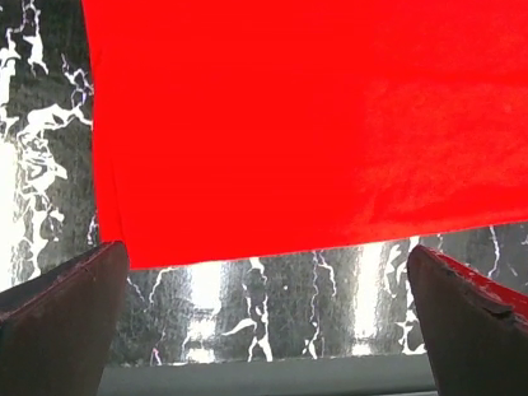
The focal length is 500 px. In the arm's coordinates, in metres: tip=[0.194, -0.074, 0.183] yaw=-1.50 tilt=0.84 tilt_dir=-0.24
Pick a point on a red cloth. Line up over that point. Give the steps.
Red cloth: pixel (336, 64)
Spot straight below the gripper: (180, 200)
Error right in the image ≈ 0.106 m
Error up in the image ≈ 0.092 m
Image right, in the arm's axes = (cos(yaw), sin(yaw)) = (cos(-1.50), sin(-1.50)) = (0.071, -0.997)
Image up, in the arm's axes = (-sin(yaw), cos(yaw)) = (0.997, 0.071)
Move = error right × image right + error up × image up = 0.106 × (0.071, -0.997) + 0.092 × (0.997, 0.071) = (0.099, -0.099) m
Goal = tip + move = (0.194, -0.074) + (0.099, -0.099) = (0.293, -0.173) m
Distance to move = √(0.099² + (-0.099)²) = 0.140 m
Lined up to begin with (within 0.02 m)? 0.140 ≥ 0.02, so no
